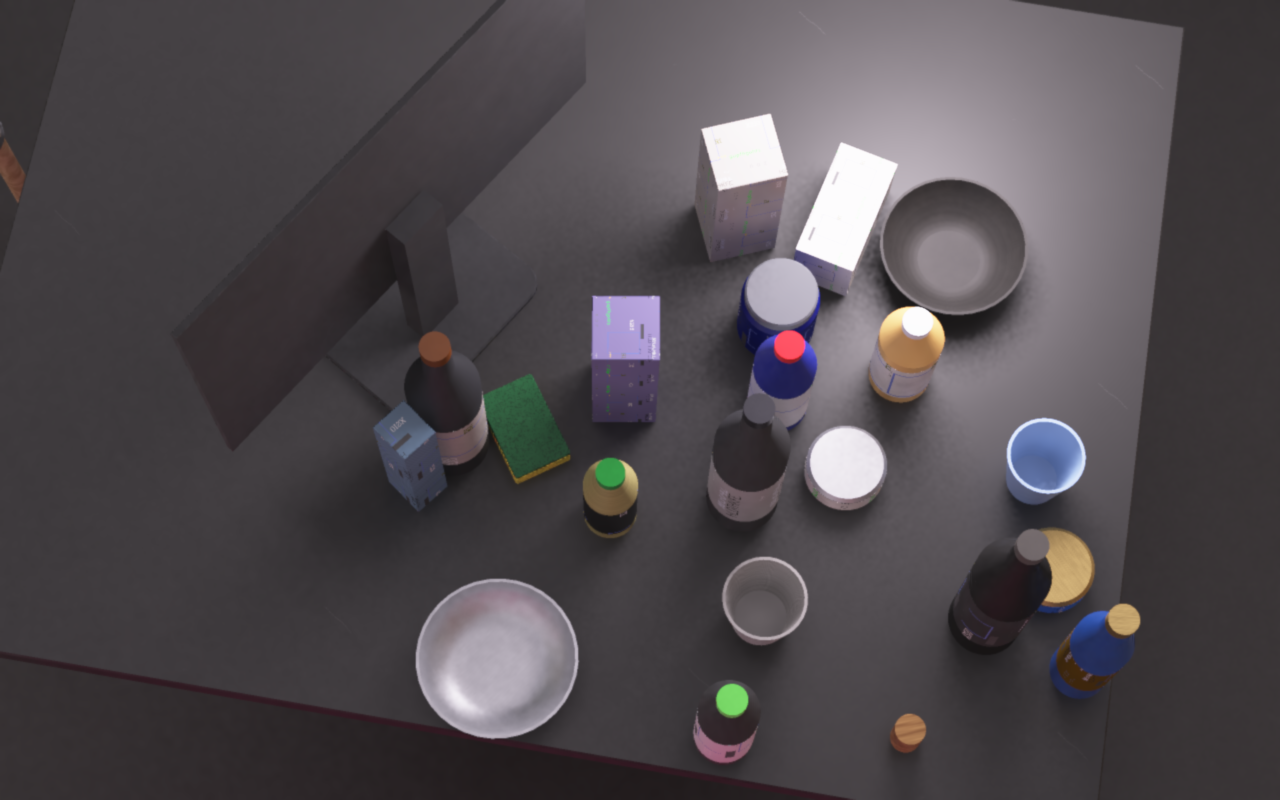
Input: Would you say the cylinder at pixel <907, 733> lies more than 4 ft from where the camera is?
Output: Yes
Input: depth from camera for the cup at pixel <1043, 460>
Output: 8.4 ft
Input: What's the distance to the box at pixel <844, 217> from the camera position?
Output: 8.4 ft
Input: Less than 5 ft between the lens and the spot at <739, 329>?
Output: No
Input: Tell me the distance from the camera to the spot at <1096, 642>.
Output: 7.6 ft
